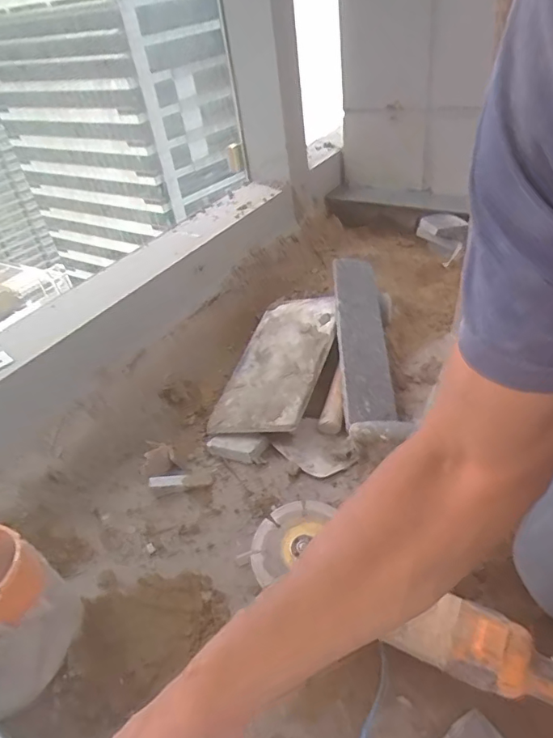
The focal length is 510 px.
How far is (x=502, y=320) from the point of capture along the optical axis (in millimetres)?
243

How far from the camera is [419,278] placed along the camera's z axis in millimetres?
1050

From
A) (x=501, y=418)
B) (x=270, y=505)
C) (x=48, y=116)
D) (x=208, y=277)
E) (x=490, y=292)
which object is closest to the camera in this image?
(x=490, y=292)

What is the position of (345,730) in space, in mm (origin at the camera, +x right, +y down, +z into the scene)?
(66, 345, 486)

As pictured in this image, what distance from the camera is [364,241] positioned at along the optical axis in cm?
122.1

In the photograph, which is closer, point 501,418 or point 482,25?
point 501,418

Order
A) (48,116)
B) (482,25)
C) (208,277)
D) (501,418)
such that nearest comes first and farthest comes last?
1. (501,418)
2. (48,116)
3. (208,277)
4. (482,25)

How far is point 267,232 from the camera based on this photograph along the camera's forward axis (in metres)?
1.132

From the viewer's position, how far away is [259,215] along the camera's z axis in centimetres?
109.8

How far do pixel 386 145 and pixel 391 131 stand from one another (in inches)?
1.64

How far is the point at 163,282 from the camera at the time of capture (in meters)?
0.912

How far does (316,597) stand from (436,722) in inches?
10.11

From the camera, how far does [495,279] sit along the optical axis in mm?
241

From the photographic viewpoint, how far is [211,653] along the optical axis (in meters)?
0.357

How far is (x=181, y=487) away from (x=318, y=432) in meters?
0.216

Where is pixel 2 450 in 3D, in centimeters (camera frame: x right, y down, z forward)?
(-39.1, 11.6, 72.5)

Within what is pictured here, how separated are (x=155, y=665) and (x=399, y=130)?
1.162m

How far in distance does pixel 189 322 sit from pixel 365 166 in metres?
0.647

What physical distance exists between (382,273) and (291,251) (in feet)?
0.747

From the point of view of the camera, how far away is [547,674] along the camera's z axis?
44.3 centimetres

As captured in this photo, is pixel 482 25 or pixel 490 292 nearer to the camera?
pixel 490 292

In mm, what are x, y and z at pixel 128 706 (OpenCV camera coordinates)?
(-153, 350, 526)

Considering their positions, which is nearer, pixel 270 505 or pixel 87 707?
pixel 87 707
